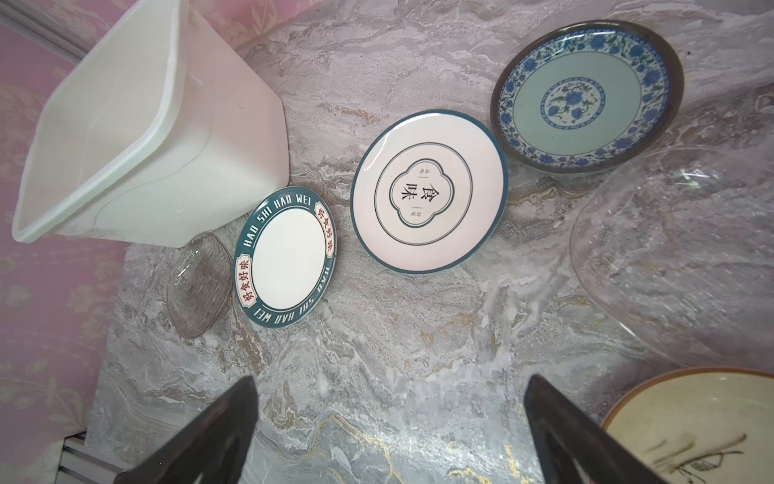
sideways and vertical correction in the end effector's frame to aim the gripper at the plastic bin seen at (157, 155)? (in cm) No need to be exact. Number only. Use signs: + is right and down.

[-23, -3]

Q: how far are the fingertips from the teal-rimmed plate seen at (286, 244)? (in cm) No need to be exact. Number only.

33

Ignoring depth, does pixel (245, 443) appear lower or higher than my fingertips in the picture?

lower

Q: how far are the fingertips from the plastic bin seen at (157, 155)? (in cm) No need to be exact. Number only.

32

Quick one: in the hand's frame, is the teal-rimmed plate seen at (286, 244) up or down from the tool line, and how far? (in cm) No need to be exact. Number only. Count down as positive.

10

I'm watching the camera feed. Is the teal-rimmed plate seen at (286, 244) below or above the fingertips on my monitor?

above

